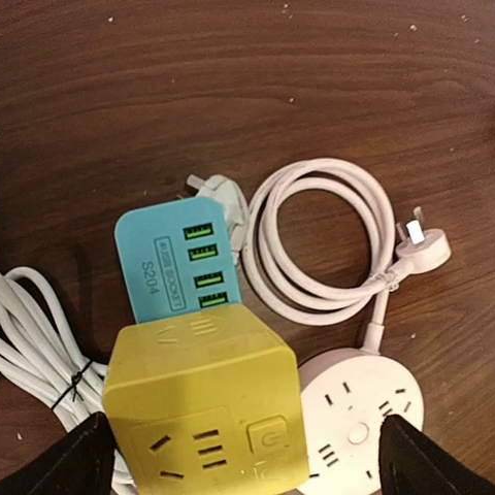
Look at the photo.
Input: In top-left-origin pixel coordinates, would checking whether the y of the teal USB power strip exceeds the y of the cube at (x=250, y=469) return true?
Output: no
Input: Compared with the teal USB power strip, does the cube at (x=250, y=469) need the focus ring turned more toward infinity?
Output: no
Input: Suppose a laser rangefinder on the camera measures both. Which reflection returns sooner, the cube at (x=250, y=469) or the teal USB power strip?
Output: the cube
